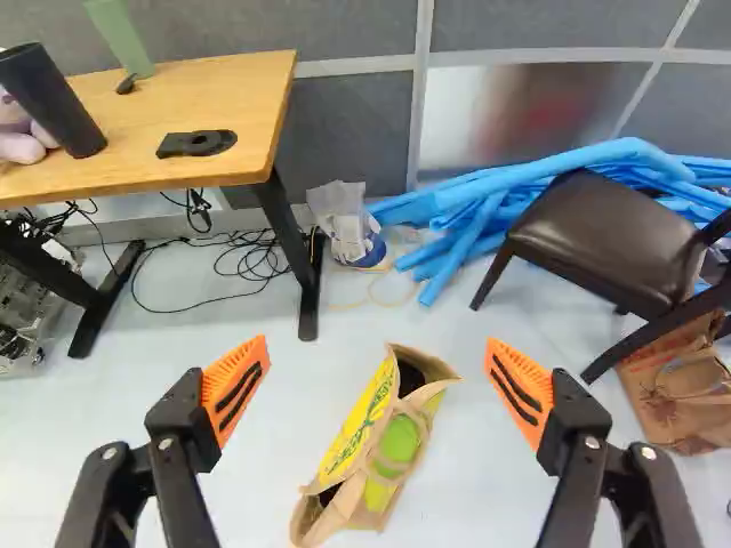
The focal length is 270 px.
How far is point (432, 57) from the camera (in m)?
0.866
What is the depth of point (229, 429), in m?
0.133
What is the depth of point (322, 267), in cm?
123.7
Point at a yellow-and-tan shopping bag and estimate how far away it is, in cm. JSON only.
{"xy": [361, 433], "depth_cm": 64.8}
